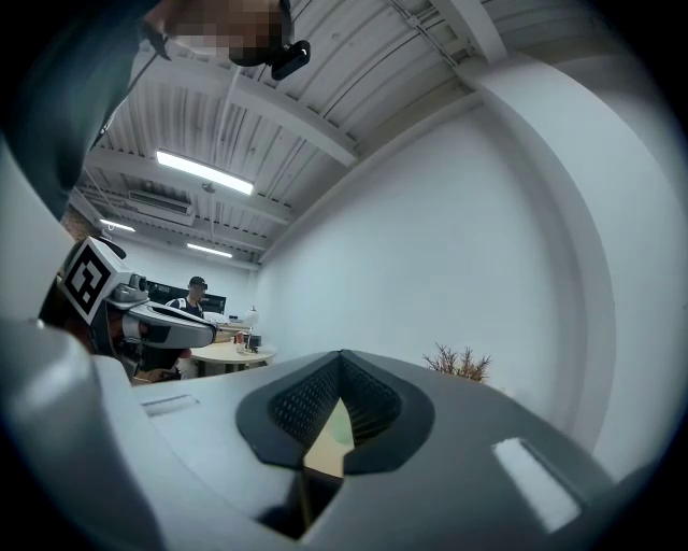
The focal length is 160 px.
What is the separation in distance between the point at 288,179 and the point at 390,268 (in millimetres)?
2040

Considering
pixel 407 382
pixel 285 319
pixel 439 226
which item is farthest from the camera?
pixel 285 319

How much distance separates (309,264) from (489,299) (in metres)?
1.883

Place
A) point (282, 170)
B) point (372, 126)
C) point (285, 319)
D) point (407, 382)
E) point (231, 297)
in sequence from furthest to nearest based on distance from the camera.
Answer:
point (231, 297) → point (285, 319) → point (282, 170) → point (372, 126) → point (407, 382)

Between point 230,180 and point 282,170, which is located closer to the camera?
point 230,180

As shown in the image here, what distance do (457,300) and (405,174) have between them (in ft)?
3.390

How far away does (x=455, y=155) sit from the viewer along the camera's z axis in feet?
2.774

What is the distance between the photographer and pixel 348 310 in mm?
1379

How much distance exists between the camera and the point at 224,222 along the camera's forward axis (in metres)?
3.227

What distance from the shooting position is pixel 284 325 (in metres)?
2.326

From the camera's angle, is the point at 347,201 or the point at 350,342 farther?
the point at 347,201

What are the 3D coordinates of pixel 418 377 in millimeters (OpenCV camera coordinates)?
(37, 52, 69)

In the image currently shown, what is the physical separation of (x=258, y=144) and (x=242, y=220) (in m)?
2.097

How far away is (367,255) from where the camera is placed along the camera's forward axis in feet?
4.393

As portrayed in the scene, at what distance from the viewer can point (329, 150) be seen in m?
1.410

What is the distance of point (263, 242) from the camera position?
3.945 metres

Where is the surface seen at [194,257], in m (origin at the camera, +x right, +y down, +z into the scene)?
(-4.286, -0.440, 3.624)

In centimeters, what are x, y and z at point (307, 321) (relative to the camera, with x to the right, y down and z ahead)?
(-43.6, 56.6, 184.6)

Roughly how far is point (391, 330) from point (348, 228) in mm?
1049

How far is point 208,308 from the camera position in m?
3.680

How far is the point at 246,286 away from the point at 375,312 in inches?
179.62

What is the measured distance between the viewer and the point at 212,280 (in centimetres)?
389.0

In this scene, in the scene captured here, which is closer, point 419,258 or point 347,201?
point 419,258
